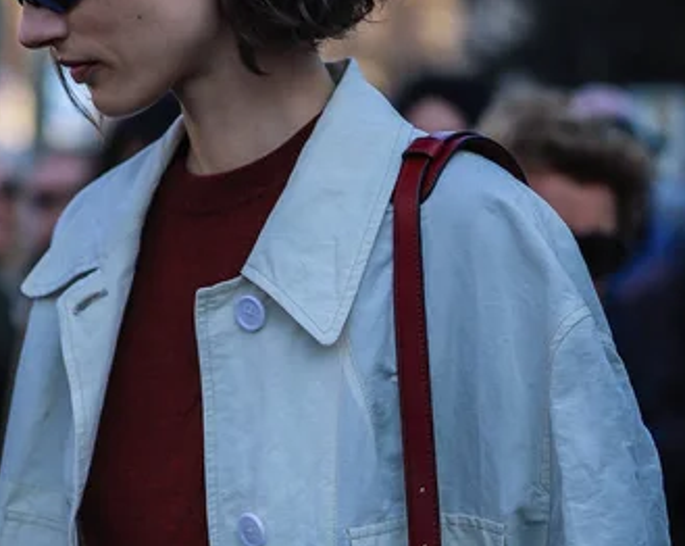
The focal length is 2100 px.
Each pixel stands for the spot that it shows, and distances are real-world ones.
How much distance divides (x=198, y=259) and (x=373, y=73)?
44.5m

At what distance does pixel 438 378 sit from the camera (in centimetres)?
236

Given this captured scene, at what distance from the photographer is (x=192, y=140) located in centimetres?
265

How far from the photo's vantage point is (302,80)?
8.56 ft

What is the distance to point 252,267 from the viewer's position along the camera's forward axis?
2474 millimetres

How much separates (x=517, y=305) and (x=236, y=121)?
464 millimetres

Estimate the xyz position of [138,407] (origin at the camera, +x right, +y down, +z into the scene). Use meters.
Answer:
(-0.25, 0.17, 2.59)

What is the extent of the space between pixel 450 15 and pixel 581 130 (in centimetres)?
5029

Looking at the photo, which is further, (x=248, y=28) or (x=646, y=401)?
(x=646, y=401)

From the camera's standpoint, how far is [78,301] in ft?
8.73

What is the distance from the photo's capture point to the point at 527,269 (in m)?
2.35

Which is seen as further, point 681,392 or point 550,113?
point 681,392

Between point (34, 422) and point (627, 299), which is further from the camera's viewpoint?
point (627, 299)

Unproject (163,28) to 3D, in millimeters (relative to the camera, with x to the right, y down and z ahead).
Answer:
(-211, -289, 2481)

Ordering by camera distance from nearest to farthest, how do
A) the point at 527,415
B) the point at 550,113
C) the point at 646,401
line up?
the point at 527,415
the point at 550,113
the point at 646,401

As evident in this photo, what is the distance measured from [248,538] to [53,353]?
0.47m

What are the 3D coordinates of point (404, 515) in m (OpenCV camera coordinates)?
(0.07, 0.27, 2.36)

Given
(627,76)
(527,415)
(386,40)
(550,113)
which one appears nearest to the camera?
(527,415)

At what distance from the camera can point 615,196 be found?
13.1 ft

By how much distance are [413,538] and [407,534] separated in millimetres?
32

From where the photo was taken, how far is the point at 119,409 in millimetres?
2602

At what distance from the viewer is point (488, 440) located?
7.65 feet

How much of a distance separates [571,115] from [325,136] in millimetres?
1650
